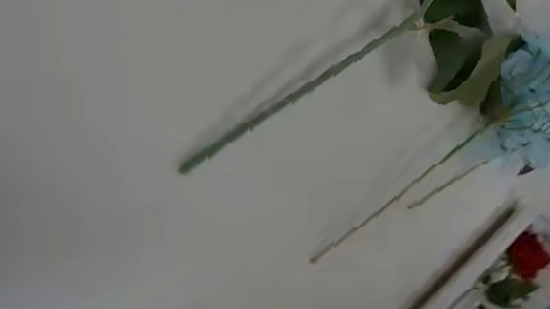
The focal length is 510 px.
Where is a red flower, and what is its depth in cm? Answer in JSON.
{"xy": [529, 253], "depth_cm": 84.0}
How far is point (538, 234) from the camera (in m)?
0.886
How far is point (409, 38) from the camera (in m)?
0.374
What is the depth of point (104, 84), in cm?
24.2
